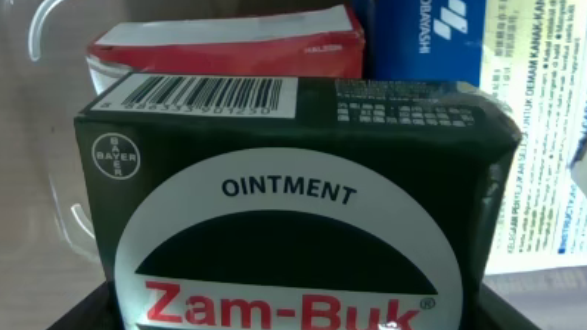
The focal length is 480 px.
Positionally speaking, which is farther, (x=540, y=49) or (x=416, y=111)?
(x=540, y=49)

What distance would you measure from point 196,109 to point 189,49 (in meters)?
0.058

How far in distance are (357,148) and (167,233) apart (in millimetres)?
30

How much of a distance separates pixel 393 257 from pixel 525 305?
162 millimetres

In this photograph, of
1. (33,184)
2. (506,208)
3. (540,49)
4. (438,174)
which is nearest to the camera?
(438,174)

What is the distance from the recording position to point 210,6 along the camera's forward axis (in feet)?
0.483

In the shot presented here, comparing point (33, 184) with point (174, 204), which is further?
point (33, 184)

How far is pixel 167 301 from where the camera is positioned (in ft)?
0.247

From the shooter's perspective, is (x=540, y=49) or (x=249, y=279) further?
(x=540, y=49)

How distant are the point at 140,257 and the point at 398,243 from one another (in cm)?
3.8

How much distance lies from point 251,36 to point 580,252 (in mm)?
125

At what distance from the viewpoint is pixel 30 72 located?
0.154 m

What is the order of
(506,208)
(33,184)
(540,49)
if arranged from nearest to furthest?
(540,49) → (506,208) → (33,184)

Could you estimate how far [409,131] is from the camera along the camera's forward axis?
2.55 inches

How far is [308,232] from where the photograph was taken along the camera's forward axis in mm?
69

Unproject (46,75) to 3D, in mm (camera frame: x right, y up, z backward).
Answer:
(-83, 30, -155)

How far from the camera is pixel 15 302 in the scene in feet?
0.640

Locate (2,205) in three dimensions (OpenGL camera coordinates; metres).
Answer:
(-0.109, -0.015, -0.176)

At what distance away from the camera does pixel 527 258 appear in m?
0.158

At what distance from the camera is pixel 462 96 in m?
0.077

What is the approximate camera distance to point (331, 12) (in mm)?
134

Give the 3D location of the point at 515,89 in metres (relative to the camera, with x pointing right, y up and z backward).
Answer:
(0.060, 0.021, -0.131)

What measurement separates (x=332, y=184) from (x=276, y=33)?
2.75 inches
